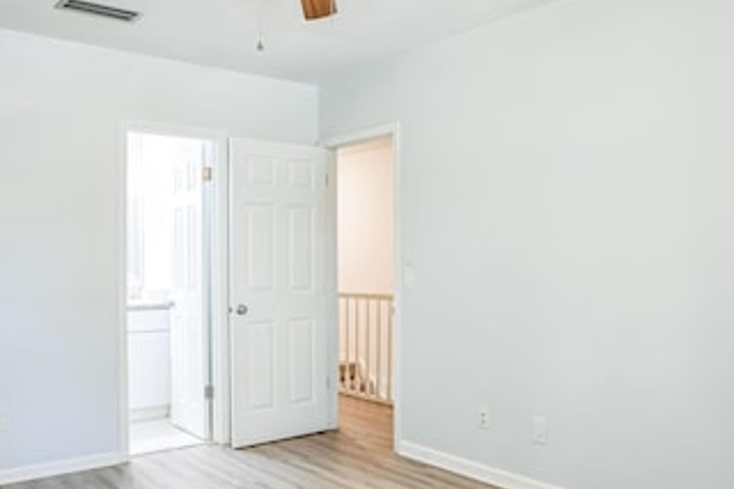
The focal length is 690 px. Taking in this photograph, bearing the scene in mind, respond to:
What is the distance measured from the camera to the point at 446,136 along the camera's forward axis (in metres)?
4.26

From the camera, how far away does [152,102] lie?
454cm

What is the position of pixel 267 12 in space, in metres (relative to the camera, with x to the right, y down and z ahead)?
(-0.53, -1.23, 3.72)

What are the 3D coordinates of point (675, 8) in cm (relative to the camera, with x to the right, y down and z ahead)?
(139, -106, 314)

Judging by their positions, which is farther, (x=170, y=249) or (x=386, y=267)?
(x=386, y=267)

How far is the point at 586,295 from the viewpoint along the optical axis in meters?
3.47

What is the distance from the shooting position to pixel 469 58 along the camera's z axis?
4116 millimetres

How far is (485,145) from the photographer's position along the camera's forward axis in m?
4.01

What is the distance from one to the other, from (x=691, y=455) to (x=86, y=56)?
3998 millimetres

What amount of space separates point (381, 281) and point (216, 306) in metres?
2.92

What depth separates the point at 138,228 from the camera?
6.35 metres

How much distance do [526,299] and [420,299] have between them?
0.85 meters

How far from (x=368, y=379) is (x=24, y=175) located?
11.8 feet

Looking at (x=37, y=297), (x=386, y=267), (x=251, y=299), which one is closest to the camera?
(x=37, y=297)

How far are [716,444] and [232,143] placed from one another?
11.2ft

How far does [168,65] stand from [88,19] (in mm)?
809

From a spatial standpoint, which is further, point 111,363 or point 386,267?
point 386,267

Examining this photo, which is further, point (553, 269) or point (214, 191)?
point (214, 191)

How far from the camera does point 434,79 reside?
434 cm

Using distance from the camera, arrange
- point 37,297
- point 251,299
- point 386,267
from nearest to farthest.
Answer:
point 37,297 → point 251,299 → point 386,267

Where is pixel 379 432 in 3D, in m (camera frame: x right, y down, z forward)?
(0.09, 1.41, 5.11)

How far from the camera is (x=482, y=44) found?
13.2 feet

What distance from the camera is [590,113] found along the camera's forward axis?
3.48m
